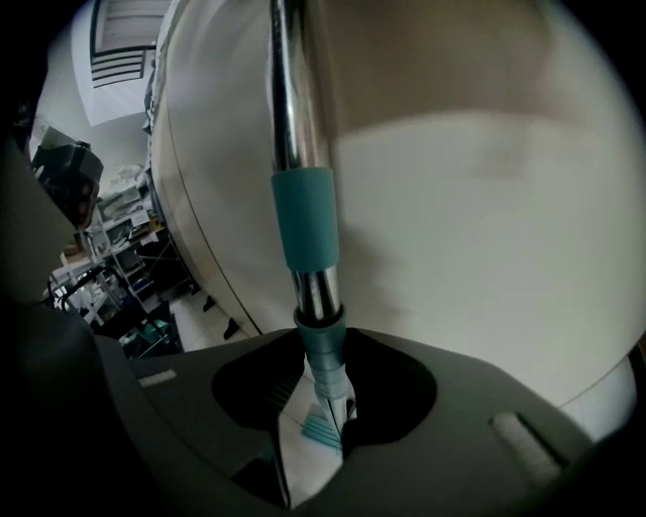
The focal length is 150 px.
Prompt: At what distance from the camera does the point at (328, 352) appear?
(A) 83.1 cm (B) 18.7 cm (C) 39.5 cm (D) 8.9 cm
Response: (D)

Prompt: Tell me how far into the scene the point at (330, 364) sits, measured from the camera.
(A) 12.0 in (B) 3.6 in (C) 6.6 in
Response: (B)

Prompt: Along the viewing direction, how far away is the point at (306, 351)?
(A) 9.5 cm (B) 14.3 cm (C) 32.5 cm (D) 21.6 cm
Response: (A)

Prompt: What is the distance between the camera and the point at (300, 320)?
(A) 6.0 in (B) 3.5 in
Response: (B)

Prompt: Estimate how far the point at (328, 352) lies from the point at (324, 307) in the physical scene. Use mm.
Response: 36 mm

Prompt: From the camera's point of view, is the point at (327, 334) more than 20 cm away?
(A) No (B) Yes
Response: (A)

